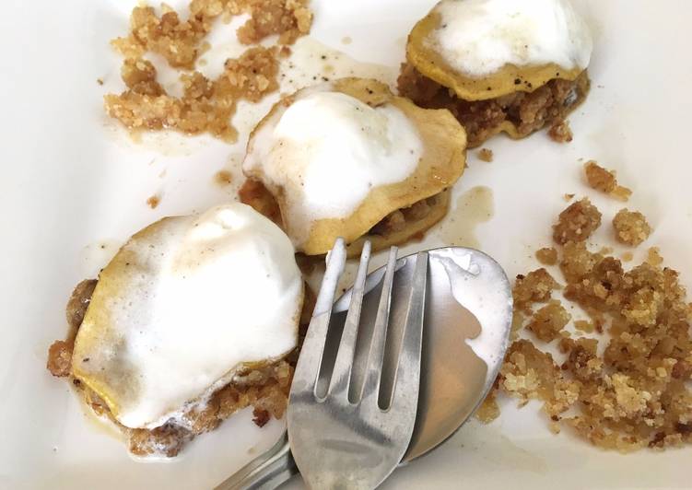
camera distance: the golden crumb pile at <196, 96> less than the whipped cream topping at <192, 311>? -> no
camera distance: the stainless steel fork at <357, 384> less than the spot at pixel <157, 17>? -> yes
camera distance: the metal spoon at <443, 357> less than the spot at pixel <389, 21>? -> yes
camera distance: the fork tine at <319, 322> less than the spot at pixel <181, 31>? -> yes
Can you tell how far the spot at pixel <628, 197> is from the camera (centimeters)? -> approx. 27.9 centimeters
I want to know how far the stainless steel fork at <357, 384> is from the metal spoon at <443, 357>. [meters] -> approx. 0.022 meters
